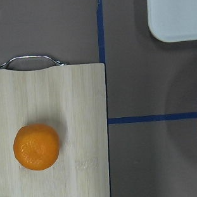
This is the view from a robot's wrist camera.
Prompt: Find the depth of the orange @ (37, 146). In metres, please. Digits only.
Response: 0.423

Prompt: Exceeds 0.031 m in width: the orange @ (37, 146)? Answer yes or no.
Response: yes

